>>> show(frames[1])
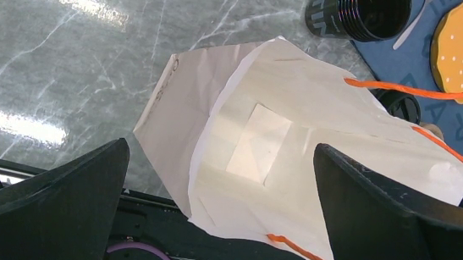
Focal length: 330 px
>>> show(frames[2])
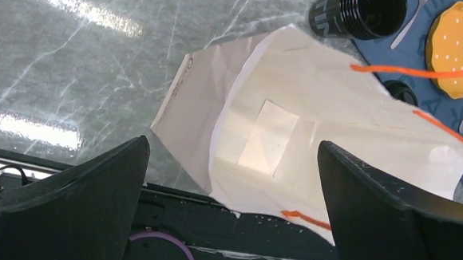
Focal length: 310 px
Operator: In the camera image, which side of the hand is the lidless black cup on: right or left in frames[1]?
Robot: right
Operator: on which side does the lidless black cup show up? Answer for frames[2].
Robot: right
